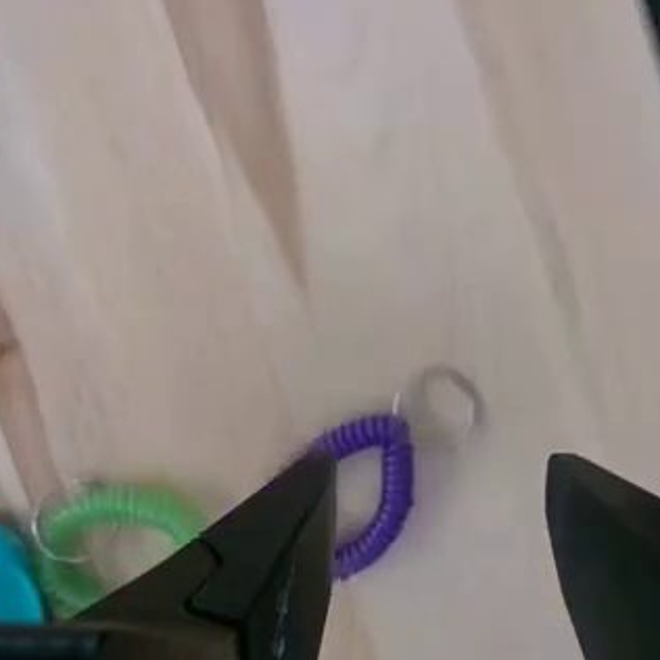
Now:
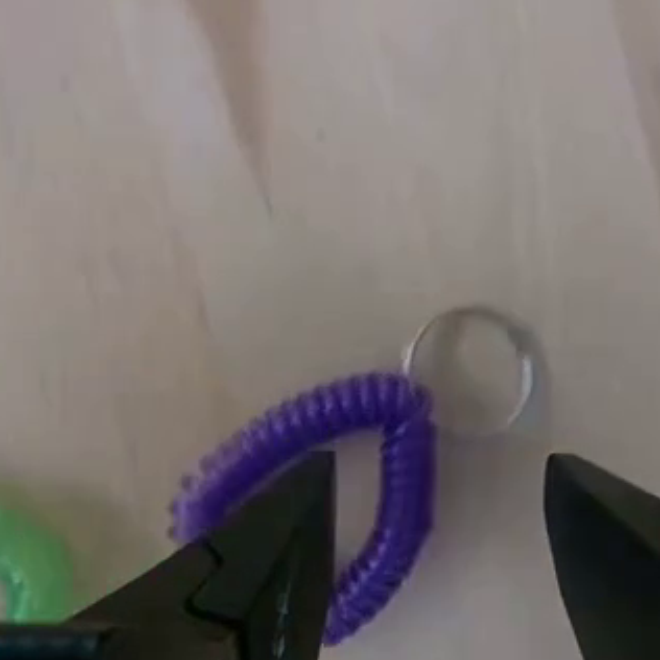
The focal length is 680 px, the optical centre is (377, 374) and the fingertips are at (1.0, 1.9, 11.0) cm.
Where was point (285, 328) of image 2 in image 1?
[321, 385]
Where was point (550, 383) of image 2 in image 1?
[487, 413]
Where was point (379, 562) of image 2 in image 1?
[382, 525]
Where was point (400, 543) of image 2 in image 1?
[395, 513]
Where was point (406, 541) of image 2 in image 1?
[398, 512]
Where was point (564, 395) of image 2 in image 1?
[499, 421]
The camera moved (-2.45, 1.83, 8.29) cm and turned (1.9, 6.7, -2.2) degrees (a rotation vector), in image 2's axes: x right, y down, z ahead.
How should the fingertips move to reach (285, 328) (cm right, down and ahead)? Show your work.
In image 1: (321, 385)
Lens distortion: small
With the camera's turn undone = (321, 385) rotated by (-1.9, -6.7, 2.2) degrees = (239, 404)
Disparity in y = 404 - 328 = 76 px
Pixels from centre = 404 - 374 = 30 px
Depth = (focal length · move down - pixels from centre · move ahead) / disparity = (680 · 1.83 - 30 · 8.29) / 76 = (1244.4 - 248.7) / 76 = 995.7 / 76 = 13.1 cm
Right of the camera = (x - centre x) · depth / focal length = (285 - 377) · 13.1 / 680 = -1.8 cm
Down from the camera = (y - centre y) · depth / focal length = (328 - 374) · 13.1 / 680 = -0.9 cm
Offset = (right, down, depth) - fingertips = (-1.8, -0.9, 13.1) - (1.0, 1.9, 11.0) = (-2.8, -2.8, 2.1) cm
Would the fingertips close on that exact spot? no
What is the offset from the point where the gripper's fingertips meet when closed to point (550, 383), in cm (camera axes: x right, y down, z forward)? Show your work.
In image 1: (487, 413)
Lens distortion: small
With the camera's turn undone = (487, 413) rotated by (-1.9, -6.7, 2.2) degrees = (405, 438)
Disparity in x = 405 - 550 = -145 px
Pixels from centre = 405 - 377 = 28 px
Depth = (focal length · move right - pixels from centre · move ahead) / disparity = (680 · (-2.45) - 28 · 8.29) / (-145) = (-1666 - 232.12) / (-145) = -1898.12 / (-145) = 13.1 cm
Right of the camera = (x - centre x) · depth / focal length = (550 - 377) · 13.1 / 680 = 3.3 cm
Down from the camera = (y - centre y) · depth / focal length = (383 - 374) · 13.1 / 680 = 0.2 cm
Offset = (right, down, depth) - fingertips = (3.3, 0.2, 13.1) - (1.0, 1.9, 11.0) = (2.3, -1.7, 2.1) cm
Would the fingertips close on that exact spot? no
